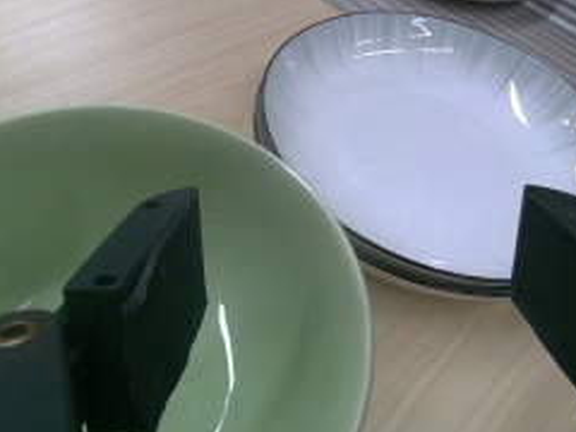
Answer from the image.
- What is the true 3D distance from the point at (32, 118) to the point at (301, 303)?
- Straight line: 0.089 m.
- What's the as-the-crow-flies distance from the point at (250, 322) to the point at (565, 188)?
- They're about 0.181 m apart.
- Hey, which is nearer the camera, the point at (250, 322) or the point at (231, 87)?
- The point at (250, 322) is closer.
- Is the point at (301, 303) nearer the camera than the point at (565, 188), or is it the reverse?
- Should be the point at (301, 303).
- How far from the camera would you say the point at (222, 411) is?
- Roughly 0.161 m.
